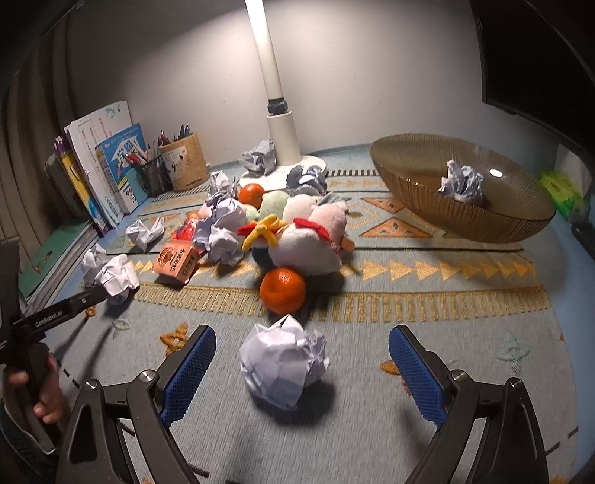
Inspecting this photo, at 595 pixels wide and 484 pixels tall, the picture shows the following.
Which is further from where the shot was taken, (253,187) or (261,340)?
(253,187)

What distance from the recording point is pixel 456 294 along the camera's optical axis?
175 millimetres

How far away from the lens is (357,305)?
18.9cm

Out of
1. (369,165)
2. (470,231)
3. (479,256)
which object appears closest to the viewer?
(470,231)

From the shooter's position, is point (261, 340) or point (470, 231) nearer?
point (261, 340)

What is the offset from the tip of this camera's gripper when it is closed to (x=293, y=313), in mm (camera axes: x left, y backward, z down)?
(7, -65, 6)

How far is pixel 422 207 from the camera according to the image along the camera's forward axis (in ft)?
0.640

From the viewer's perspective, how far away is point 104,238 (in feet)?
1.335

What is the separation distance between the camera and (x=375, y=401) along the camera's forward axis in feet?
0.422

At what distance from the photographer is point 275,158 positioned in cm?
40.5

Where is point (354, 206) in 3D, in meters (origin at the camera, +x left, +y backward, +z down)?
(-0.074, -0.301, -0.079)

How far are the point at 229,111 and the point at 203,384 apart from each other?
510mm

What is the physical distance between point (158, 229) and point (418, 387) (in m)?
0.386

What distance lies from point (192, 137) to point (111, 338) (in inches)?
16.77

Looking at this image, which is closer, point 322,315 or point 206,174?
point 322,315

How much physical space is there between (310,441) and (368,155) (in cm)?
47.9

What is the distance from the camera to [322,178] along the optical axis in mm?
302

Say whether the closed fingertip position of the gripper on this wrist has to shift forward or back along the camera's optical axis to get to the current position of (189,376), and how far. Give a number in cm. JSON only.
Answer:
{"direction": "back", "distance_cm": 5.3}

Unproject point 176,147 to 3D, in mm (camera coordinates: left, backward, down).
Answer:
(266, -396, -249)

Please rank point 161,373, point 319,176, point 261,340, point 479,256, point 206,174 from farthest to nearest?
1. point 206,174
2. point 319,176
3. point 479,256
4. point 261,340
5. point 161,373

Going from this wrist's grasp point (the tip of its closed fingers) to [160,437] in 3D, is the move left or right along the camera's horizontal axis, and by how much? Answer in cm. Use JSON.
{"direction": "left", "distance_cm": 3.9}

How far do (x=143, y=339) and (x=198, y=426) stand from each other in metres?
0.117

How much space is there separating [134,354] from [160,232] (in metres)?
0.214

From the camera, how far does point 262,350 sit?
120mm

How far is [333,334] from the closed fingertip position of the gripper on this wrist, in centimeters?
5.4

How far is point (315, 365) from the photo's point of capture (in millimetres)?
120

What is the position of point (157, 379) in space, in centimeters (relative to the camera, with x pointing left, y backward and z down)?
(5.2, -6.4, 4.2)
